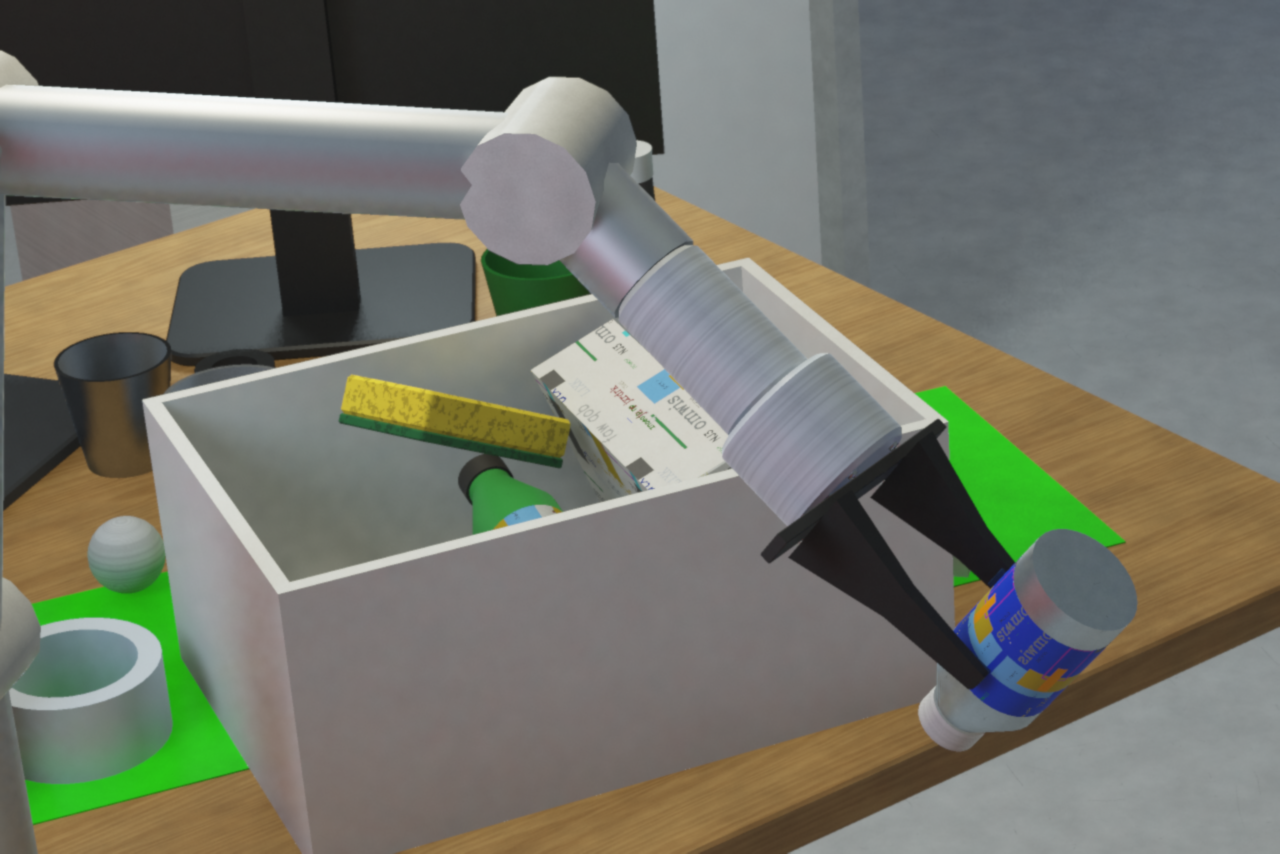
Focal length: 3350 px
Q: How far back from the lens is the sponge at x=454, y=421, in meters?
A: 1.84 m
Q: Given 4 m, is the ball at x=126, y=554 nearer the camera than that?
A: yep
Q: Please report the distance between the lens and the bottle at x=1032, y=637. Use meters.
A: 1.41 m
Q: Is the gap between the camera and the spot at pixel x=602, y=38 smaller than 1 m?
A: nope
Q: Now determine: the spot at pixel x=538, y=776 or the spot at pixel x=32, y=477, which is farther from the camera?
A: the spot at pixel x=32, y=477
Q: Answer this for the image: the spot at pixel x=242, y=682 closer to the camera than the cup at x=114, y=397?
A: yep
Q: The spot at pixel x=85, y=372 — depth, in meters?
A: 2.22 m
